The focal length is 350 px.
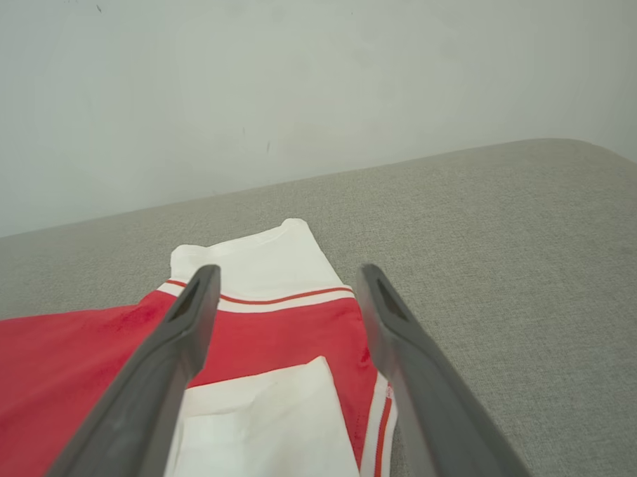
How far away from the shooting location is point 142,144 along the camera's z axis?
0.560 meters

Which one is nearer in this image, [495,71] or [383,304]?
[383,304]

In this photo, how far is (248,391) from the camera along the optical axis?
203 mm

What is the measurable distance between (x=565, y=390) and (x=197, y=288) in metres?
0.206

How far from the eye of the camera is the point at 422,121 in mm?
563

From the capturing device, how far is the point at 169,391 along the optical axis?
68 mm

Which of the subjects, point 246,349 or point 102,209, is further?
point 102,209

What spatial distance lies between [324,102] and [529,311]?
422 millimetres

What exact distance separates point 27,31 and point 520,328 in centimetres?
69.1

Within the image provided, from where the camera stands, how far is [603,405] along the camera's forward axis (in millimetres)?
183

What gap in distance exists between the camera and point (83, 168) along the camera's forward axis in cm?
57.9

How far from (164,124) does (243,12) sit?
0.210m

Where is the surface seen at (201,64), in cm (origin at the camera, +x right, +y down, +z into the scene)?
(-17.2, -25.7, 49.5)

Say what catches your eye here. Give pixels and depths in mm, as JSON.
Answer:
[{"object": "sleeves", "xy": [265, 266], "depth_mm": 291}]

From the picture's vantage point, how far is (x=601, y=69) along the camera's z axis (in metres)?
0.526

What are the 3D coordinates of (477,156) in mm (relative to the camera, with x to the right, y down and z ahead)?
(193, -100, 428)

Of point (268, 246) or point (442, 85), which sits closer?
point (268, 246)

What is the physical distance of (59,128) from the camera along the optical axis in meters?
0.536
